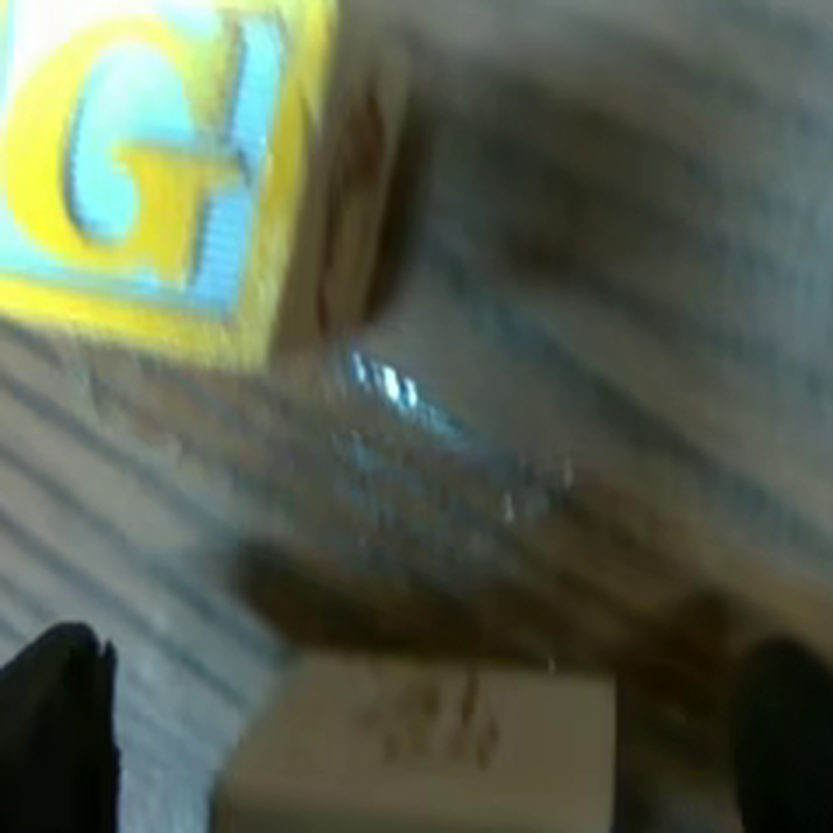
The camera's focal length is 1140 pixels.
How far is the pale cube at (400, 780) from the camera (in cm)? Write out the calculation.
True size ≈ 3.0 cm
Endpoints: (218, 780), (614, 780)
Apparent size = 614 - 218 = 396 px
Distance from the camera = focal length × true size / apparent size = 1140 × 3.0 / 396 = 8.6 cm
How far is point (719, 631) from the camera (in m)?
0.108
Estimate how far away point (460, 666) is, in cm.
11.0
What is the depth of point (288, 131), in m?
0.083
